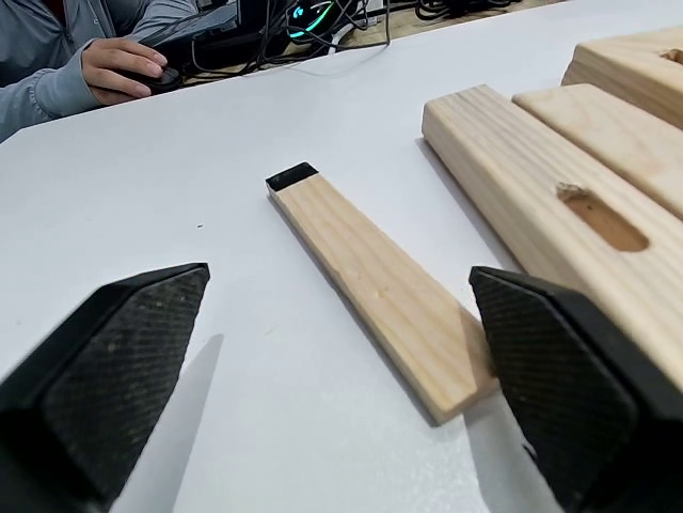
**Question:** Camera-to-spot at (523,120) range? Measure in inches. Reply in plain English.
**Answer:** It's 5.8 inches away.

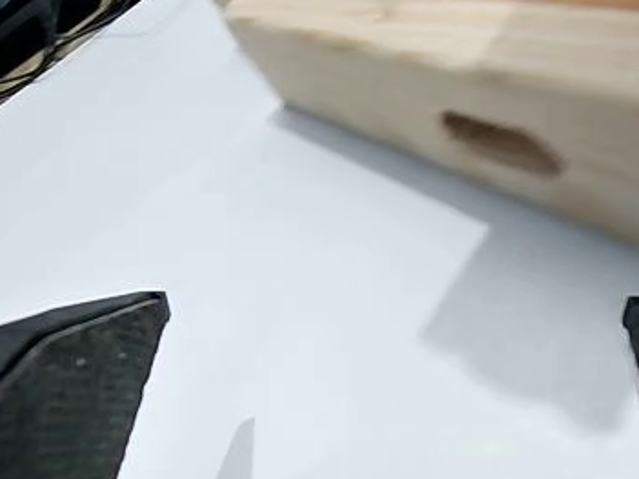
**Question:** Camera-to-spot at (99,472) range? Measure in inches. Reply in plain English.
**Answer:** It's 3.1 inches away.

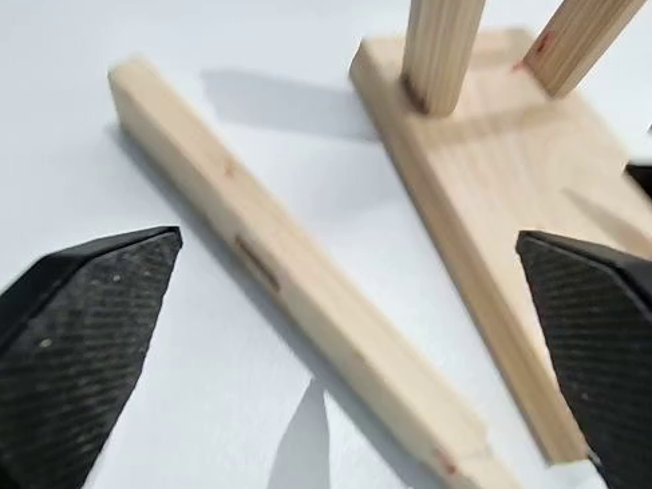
**Question:** Camera-to-spot at (542,403) range? Measure in inches. Reply in plain English.
**Answer:** It's 6.8 inches away.

